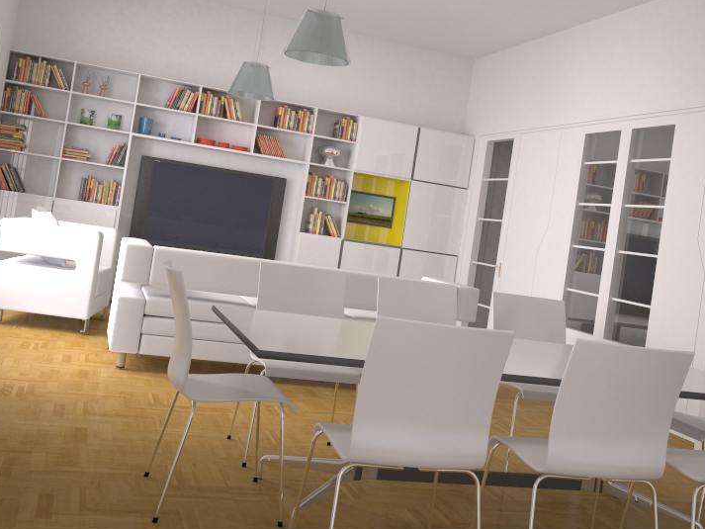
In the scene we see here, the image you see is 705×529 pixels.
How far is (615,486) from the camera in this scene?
4.11 meters

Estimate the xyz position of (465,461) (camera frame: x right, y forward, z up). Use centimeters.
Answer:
(37, 289, -64)

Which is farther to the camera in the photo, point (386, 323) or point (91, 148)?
point (91, 148)

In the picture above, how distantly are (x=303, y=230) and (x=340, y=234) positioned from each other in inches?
17.9

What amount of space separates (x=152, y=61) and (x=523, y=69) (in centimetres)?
419

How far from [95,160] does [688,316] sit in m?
6.42

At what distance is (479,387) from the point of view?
287cm

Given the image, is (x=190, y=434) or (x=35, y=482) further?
(x=190, y=434)

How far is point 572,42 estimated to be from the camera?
8654 mm

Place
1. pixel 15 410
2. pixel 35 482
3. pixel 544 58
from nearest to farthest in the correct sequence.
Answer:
1. pixel 35 482
2. pixel 15 410
3. pixel 544 58

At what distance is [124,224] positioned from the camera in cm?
987

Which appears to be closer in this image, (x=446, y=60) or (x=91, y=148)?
(x=91, y=148)

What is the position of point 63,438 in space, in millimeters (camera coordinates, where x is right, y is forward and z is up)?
(-1353, 4236, -812)

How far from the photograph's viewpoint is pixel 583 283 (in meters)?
8.04

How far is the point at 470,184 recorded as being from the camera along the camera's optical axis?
34.9 feet

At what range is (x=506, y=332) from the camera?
2814mm

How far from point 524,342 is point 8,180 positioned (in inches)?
264

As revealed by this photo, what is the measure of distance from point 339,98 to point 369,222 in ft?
5.10

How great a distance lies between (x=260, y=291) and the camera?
4614mm

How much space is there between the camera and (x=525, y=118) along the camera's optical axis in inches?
372

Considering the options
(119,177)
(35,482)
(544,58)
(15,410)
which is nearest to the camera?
(35,482)

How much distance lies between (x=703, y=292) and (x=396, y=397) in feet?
14.3

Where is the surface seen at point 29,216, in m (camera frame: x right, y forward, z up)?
(-3.39, 9.30, 0.51)
